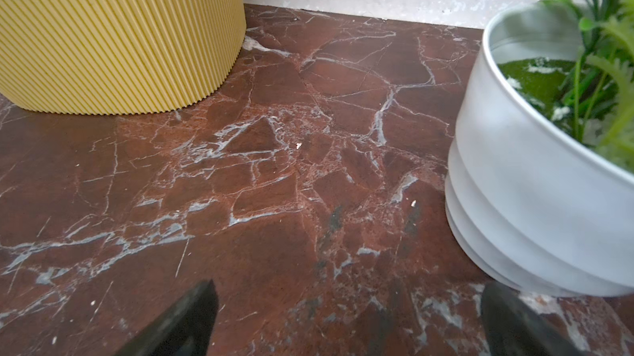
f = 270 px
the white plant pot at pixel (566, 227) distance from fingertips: 8.3 cm.
